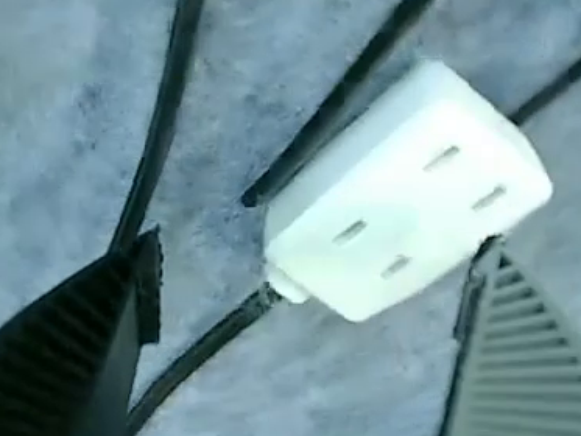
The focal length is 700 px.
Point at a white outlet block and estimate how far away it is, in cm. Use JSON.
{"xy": [407, 190], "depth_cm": 13.6}
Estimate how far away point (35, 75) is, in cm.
13.5
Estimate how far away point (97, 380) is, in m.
0.098
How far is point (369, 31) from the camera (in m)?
0.139
